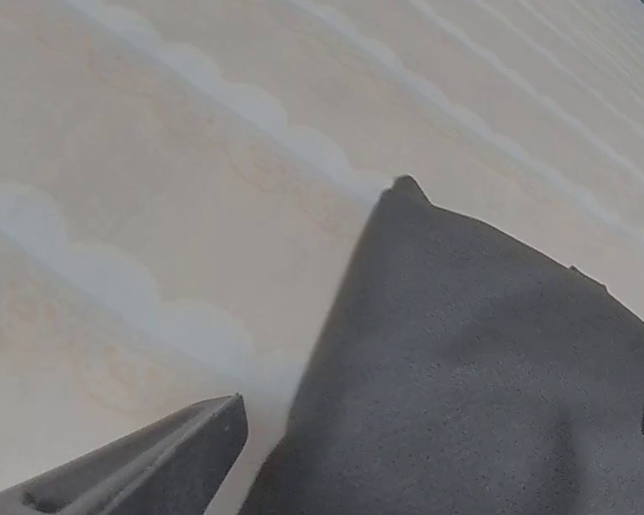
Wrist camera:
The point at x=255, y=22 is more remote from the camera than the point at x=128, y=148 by 1.7 inches.
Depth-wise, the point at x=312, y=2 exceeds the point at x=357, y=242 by 1.8 inches.
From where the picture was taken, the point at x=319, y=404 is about 4.5 inches away.
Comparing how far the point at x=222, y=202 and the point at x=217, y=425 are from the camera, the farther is the point at x=222, y=202.
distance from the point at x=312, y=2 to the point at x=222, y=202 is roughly 4.8 inches
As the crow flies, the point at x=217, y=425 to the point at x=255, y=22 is 6.1 inches.
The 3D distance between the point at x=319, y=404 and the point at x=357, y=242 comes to 2.2 inches.
